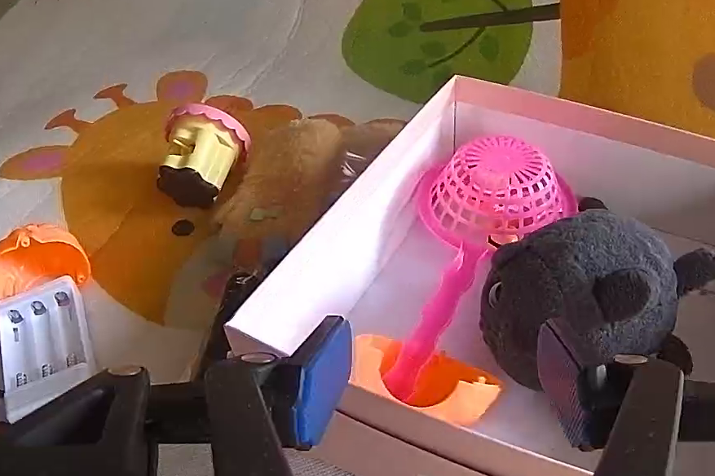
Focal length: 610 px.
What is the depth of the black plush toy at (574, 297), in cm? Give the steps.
Real span ~ 7.4 cm
Edge pixels: (489, 272), (674, 327)
Apparent span = sqrt((674 - 489)**2 + (327 - 272)**2) = 193 px
Depth = focal length * real span / apparent span = 610 * 7.4 / 193 = 23.4 cm
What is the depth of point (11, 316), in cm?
25.0
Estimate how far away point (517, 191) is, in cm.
28.5
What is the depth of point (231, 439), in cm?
7.1
